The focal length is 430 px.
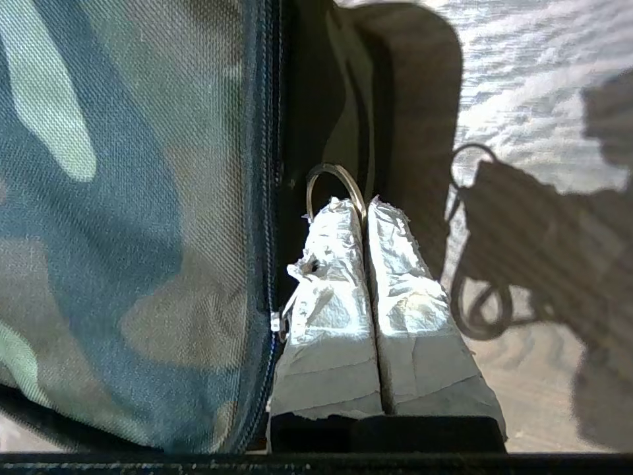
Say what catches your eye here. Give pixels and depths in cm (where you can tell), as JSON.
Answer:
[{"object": "zipper", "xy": [267, 198], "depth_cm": 12.1}, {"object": "thin metal ring", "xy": [331, 182]}]

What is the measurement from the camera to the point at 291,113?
0.406 feet

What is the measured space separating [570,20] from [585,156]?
0.068 meters

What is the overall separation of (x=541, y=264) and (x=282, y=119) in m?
0.190

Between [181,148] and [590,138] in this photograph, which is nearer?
[181,148]

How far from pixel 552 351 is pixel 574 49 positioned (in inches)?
6.57

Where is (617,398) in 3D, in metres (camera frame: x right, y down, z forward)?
(0.173, 0.093, 0.239)

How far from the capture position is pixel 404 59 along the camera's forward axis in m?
0.245

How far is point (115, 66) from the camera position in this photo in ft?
0.373

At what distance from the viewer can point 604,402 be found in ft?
0.795

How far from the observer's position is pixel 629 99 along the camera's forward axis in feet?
0.673

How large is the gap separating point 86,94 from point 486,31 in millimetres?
200

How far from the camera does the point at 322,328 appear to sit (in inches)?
3.29

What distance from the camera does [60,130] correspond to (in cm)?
12.4

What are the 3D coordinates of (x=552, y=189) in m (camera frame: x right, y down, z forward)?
(0.129, -0.026, 0.229)

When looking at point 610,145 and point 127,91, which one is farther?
point 610,145

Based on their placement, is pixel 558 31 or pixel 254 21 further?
pixel 558 31

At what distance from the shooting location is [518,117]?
0.228m
